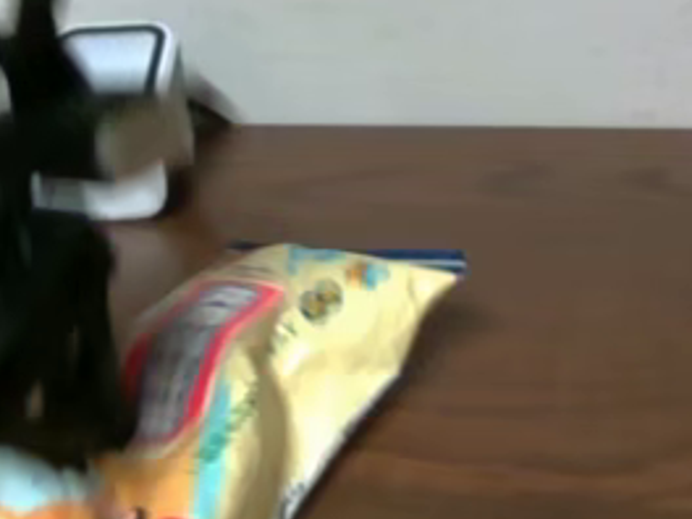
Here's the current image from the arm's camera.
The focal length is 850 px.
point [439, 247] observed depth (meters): 0.459
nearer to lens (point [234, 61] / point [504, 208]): point [504, 208]
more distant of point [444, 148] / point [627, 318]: point [444, 148]
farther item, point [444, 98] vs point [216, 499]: point [444, 98]
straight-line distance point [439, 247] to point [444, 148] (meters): 0.130
